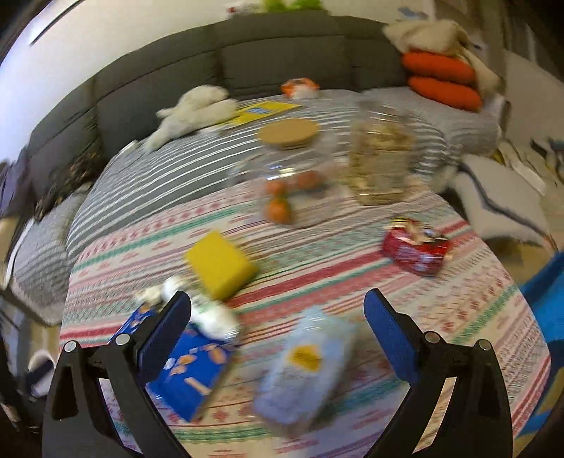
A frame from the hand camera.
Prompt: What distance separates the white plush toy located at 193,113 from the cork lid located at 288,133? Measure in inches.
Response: It comes to 15.4 in.

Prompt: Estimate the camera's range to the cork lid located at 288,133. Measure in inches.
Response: About 10.0 in.

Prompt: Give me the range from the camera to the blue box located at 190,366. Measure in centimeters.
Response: 17.9 cm or so.

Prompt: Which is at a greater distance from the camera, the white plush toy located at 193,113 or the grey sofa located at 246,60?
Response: The grey sofa is further.

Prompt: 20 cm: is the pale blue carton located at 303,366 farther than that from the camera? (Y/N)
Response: N

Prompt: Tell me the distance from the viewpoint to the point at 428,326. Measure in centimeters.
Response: About 17.9 cm.

